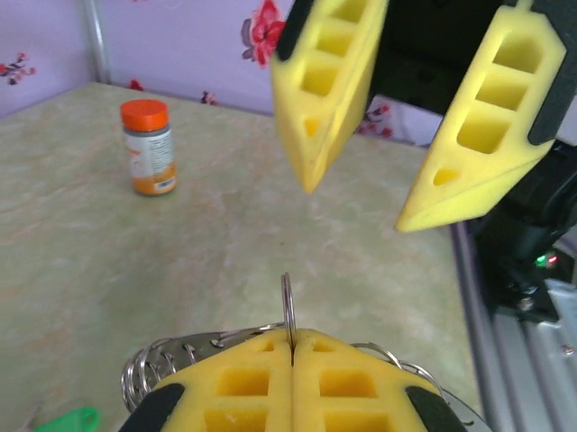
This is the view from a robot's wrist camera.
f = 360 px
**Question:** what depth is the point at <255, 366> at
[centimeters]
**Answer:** 7.2 cm

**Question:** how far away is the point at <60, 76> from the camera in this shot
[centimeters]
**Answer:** 68.2 cm

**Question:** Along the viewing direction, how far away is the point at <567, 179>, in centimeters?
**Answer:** 31.8 cm

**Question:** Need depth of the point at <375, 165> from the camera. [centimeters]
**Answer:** 57.8 cm

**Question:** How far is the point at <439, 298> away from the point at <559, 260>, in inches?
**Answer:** 7.5 in

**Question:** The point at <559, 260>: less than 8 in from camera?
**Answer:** no

